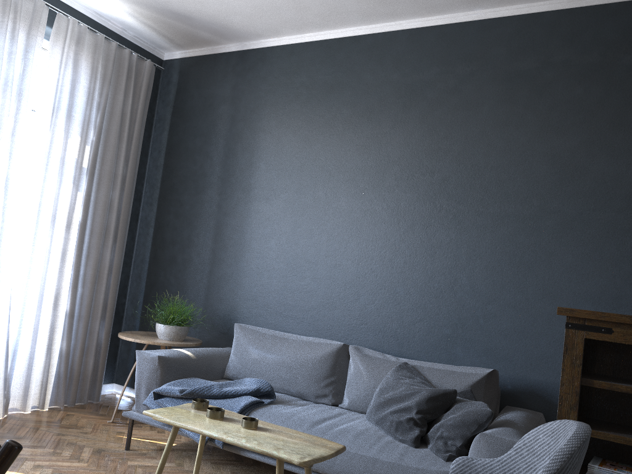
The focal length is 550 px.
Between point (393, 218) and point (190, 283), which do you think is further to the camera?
point (190, 283)

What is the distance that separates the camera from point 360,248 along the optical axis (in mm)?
3717

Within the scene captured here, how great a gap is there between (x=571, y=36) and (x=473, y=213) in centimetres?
118

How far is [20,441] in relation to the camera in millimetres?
3199

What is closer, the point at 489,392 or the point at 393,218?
the point at 489,392

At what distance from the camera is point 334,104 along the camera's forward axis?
3.97 m

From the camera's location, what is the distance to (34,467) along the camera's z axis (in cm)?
284

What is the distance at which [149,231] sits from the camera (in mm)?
4708

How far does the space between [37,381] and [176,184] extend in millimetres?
1839

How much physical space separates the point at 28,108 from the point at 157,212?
4.37 ft

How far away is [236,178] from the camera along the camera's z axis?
4.32 m

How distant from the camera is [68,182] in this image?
393cm

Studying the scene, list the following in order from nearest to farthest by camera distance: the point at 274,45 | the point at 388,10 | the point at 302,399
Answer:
the point at 302,399 → the point at 388,10 → the point at 274,45

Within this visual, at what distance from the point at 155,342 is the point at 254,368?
72cm

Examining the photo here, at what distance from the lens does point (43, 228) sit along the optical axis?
378 centimetres

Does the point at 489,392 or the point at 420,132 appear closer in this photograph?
the point at 489,392

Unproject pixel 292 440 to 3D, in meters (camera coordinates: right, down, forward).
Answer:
(-0.09, 0.71, 2.01)

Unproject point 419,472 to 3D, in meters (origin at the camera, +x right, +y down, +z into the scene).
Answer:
(0.46, 1.00, 2.42)

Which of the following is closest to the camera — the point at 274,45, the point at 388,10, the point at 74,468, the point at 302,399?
the point at 74,468

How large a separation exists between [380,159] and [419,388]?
1.65 meters

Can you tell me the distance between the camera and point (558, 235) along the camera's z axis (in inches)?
123

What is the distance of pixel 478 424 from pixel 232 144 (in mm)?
2858

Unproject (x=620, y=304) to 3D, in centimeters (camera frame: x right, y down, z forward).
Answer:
(163, 32, 293)
